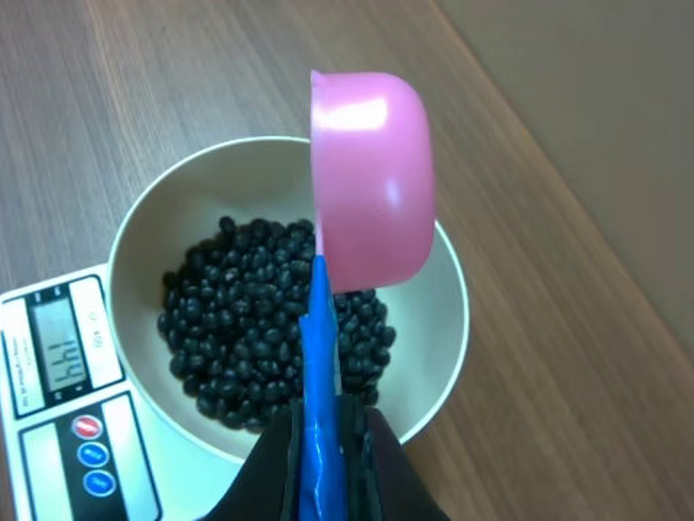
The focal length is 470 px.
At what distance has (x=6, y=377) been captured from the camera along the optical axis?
0.787ft

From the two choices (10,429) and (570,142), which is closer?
(10,429)

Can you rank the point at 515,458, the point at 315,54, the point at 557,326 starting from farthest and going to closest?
the point at 315,54
the point at 557,326
the point at 515,458

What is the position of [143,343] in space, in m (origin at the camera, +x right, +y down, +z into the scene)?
(-0.096, 0.039, 0.217)

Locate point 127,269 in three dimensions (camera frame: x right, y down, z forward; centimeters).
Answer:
(-9.9, 0.4, 20.9)

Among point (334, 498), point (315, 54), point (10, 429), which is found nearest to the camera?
point (334, 498)

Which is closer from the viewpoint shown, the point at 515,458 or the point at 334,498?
the point at 334,498

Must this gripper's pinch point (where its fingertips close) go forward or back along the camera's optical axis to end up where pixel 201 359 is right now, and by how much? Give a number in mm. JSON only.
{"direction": "forward", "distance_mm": 139}

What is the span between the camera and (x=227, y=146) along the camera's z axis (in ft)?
0.78

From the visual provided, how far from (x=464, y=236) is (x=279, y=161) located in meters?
0.19

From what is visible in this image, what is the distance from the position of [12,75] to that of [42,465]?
0.29 m

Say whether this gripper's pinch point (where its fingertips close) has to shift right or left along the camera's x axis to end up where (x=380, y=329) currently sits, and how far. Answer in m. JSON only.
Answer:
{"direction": "right", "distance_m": 0.023}

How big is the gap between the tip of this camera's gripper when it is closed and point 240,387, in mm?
152

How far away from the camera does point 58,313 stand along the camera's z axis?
259mm

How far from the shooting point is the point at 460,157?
435mm

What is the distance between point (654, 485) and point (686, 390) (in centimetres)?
9.1

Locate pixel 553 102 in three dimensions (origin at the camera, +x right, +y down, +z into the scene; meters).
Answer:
(0.198, -0.152, 0.455)

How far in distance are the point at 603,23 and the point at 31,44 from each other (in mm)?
469

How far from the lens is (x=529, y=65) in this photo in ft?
1.53

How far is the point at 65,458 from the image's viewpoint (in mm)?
229

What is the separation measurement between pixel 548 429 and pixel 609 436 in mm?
50

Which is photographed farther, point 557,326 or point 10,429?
point 557,326

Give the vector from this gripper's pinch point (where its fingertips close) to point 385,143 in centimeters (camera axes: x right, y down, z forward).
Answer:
(1.3, -6.5, 2.9)

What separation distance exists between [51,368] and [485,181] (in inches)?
14.24

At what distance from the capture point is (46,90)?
346 millimetres

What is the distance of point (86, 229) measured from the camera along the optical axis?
305 millimetres

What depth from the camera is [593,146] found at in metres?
0.43
